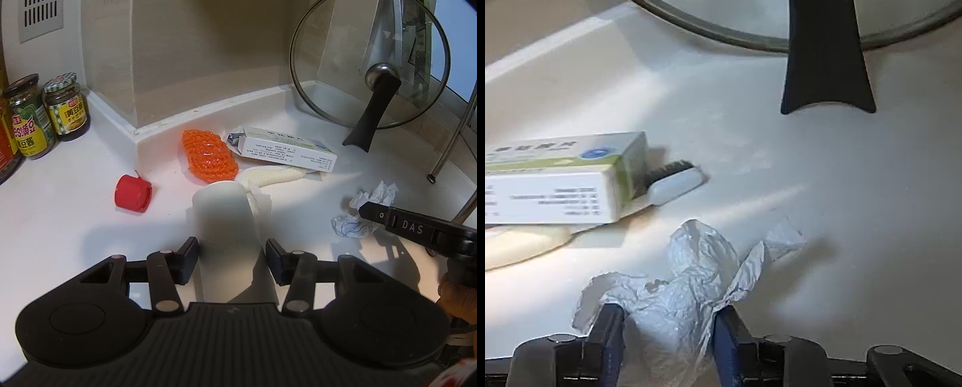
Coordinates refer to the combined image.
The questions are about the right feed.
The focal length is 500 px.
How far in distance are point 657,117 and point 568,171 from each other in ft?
0.41

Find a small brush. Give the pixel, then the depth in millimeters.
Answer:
(676, 179), 259 millimeters

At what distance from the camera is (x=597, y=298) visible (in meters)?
0.14

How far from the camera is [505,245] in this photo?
23.1 cm

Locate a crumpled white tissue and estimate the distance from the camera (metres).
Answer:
(683, 290), 0.137 metres

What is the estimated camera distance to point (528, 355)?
87mm

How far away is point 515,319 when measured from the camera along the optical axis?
207mm

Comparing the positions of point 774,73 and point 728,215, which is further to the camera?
point 774,73

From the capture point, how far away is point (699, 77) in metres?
0.37

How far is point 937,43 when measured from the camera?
1.170 ft

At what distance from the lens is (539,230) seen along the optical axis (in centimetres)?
23.4

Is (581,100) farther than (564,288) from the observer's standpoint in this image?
Yes

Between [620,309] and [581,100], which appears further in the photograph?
[581,100]

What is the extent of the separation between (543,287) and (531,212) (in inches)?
1.41

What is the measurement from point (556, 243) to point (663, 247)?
0.05 m

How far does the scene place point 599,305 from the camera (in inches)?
5.40

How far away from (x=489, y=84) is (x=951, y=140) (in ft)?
0.95

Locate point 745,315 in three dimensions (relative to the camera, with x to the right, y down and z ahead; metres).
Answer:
(0.009, 0.049, 0.197)

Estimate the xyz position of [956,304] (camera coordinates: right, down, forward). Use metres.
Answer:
(0.095, 0.044, 0.185)
